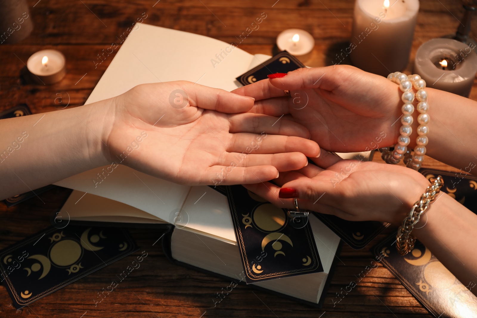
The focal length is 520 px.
object width the tarot card with moon symbol located at (270, 239) - 6.2 centimetres
width of the candle holder located at (46, 66) - 3.7 centimetres
the open book located at (173, 197) width (real) - 23.1 centimetres
